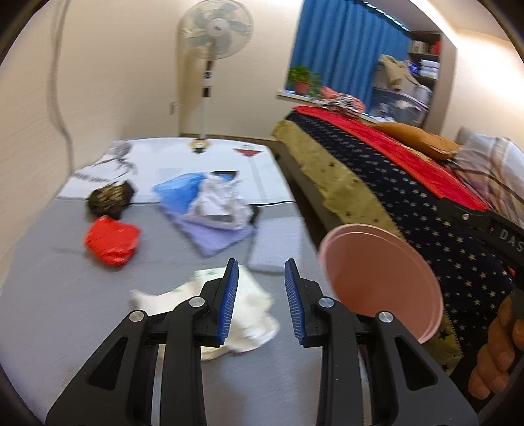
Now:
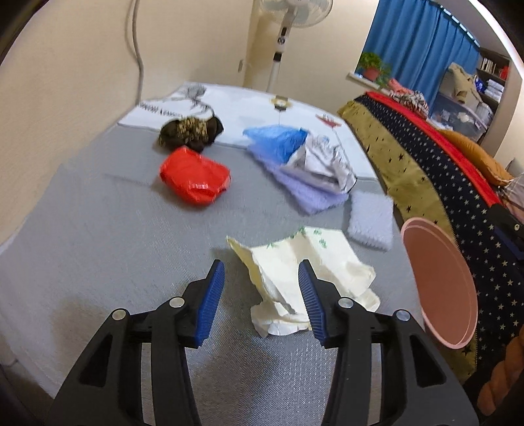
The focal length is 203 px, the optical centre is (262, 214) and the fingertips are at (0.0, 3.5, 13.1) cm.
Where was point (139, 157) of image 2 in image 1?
[72, 228]
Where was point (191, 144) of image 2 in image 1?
[110, 211]
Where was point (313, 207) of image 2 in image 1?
[212, 248]
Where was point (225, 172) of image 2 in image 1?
[134, 233]
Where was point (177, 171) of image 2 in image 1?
[96, 239]
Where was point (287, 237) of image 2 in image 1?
[187, 281]
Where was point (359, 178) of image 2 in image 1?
[269, 204]
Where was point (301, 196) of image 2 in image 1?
[200, 241]
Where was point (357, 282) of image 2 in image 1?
[252, 313]
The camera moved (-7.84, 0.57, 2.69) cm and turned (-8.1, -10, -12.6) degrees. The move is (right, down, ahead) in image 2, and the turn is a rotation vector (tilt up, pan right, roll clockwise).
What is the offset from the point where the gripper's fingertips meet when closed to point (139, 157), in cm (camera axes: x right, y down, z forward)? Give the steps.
In image 1: (72, 228)
Lens distortion: too large to triangulate
Estimated depth ≈ 22.4 cm
Right of the camera ≈ -16.1 cm
Down from the camera ≈ -7.5 cm
From the fingertips = (right, down, depth) − fingertips = (-16.1, -7.5, 22.4) − (0.0, 3.5, 13.1) = (-16.1, -11.0, 9.3) cm
Between the fingers? no
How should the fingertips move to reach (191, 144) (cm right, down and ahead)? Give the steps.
In image 1: (110, 211)
Lens distortion: too large to triangulate
Estimated depth ≈ 24.0 cm
Right of the camera ≈ -9.1 cm
Down from the camera ≈ -9.0 cm
From the fingertips = (right, down, depth) − fingertips = (-9.1, -9.0, 24.0) − (0.0, 3.5, 13.1) = (-9.1, -12.5, 10.9) cm
Between the fingers? no
